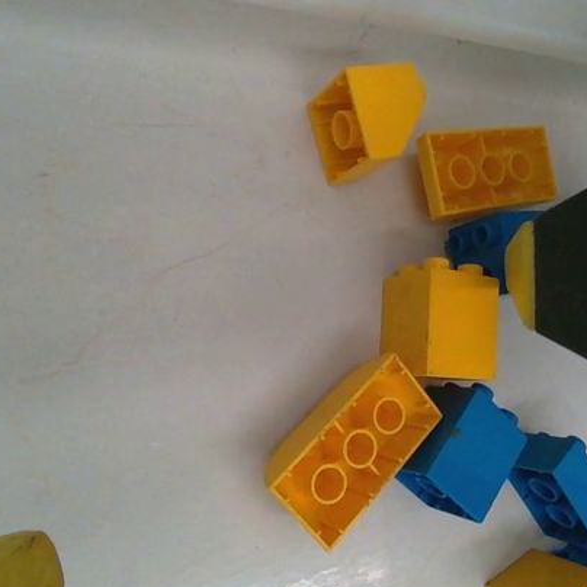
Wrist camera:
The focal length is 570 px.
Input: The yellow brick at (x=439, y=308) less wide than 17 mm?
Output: No
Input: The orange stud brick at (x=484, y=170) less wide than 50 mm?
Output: Yes
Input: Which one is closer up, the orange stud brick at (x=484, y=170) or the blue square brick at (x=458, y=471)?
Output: The blue square brick
